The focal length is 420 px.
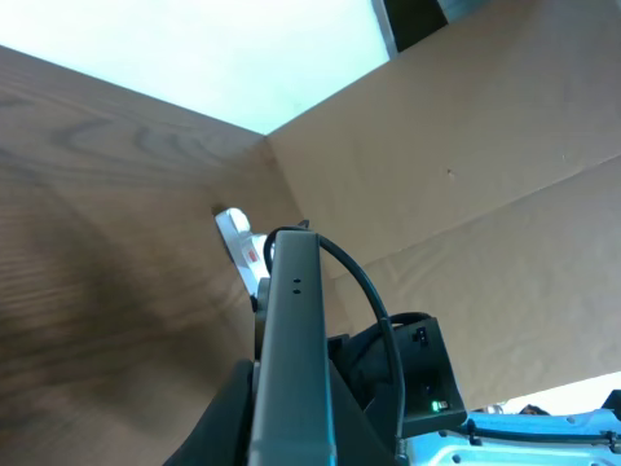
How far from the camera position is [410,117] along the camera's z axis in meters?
0.966

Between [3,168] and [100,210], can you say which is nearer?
[3,168]

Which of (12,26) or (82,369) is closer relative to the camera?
(82,369)

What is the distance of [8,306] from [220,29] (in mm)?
445

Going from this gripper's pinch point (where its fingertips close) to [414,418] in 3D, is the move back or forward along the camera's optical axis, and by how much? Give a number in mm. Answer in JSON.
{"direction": "forward", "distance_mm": 152}

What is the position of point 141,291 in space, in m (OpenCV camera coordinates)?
(-0.184, 0.064, 0.447)

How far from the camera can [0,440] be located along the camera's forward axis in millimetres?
266

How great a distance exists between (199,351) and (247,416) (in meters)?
0.455

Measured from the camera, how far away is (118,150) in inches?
20.36

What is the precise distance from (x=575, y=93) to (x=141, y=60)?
0.813 meters

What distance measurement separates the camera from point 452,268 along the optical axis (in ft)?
3.139

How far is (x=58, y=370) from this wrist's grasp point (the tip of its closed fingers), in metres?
0.310

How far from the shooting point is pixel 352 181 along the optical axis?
3.351 feet

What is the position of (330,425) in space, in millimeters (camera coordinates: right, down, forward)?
(3, 29, 64)

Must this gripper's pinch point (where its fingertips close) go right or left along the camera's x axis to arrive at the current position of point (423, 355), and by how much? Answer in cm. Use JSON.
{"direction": "right", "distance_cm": 7.2}

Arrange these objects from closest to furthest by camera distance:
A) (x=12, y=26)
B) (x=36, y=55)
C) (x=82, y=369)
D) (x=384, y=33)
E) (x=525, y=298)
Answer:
1. (x=82, y=369)
2. (x=12, y=26)
3. (x=36, y=55)
4. (x=384, y=33)
5. (x=525, y=298)

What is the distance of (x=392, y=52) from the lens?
951 mm

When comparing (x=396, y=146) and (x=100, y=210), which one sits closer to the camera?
(x=100, y=210)

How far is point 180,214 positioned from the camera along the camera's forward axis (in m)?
0.586

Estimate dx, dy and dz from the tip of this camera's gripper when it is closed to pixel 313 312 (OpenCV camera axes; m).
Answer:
(0.007, -0.016, 0.001)

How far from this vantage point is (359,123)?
100.7 centimetres

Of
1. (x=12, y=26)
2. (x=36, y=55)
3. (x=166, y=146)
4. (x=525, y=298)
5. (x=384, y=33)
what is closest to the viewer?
(x=12, y=26)

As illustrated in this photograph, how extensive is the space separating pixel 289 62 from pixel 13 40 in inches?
18.01

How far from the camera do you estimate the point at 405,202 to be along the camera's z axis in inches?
38.63

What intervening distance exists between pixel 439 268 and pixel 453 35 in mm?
511

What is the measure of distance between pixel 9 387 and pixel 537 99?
3.215 ft

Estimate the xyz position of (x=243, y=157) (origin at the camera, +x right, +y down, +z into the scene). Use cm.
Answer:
(-14.5, -16.3, 89.9)
